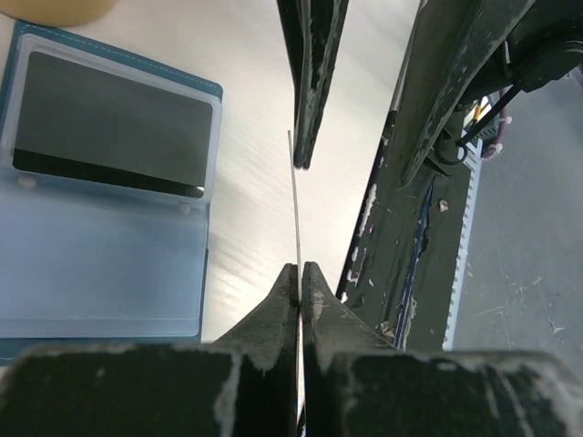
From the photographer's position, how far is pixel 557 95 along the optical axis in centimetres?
54.9

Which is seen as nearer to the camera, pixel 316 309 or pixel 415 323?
pixel 316 309

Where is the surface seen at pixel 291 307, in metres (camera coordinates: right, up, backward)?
(0.000, -0.022, -0.097)

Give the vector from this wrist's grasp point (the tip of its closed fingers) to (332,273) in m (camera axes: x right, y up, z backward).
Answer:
(0.025, -0.019, -0.123)

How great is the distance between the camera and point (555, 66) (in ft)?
0.922

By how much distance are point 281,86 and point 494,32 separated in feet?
0.618

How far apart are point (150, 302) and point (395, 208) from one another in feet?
0.665

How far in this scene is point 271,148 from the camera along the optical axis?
261 millimetres

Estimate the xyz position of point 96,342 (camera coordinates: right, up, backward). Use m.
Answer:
(-0.087, -0.055, -0.178)

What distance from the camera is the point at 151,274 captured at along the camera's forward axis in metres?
0.197

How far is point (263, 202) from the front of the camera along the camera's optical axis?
0.251 metres

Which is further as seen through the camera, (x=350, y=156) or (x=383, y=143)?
(x=383, y=143)

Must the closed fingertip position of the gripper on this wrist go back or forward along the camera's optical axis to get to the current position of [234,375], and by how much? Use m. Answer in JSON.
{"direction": "back", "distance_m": 0.116}

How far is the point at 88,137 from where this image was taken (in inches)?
7.36

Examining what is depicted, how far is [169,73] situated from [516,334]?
39.0 centimetres

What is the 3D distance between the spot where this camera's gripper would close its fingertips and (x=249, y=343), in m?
0.075

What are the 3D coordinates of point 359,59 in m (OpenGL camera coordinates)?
(0.057, 0.132, -0.325)

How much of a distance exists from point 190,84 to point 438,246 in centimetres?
23.8

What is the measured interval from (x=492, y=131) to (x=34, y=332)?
0.435 m

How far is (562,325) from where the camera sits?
44.1cm

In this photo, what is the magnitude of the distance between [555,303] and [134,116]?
478 mm

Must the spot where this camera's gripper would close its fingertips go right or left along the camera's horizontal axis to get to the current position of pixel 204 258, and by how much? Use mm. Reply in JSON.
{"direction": "left", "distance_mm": 51}

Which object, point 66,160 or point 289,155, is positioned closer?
point 66,160

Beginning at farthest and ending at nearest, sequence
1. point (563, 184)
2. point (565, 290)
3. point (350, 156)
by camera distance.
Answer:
point (563, 184), point (565, 290), point (350, 156)

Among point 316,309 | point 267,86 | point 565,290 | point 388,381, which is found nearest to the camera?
point 388,381

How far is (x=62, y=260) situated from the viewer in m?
0.177

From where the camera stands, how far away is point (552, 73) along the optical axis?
288mm
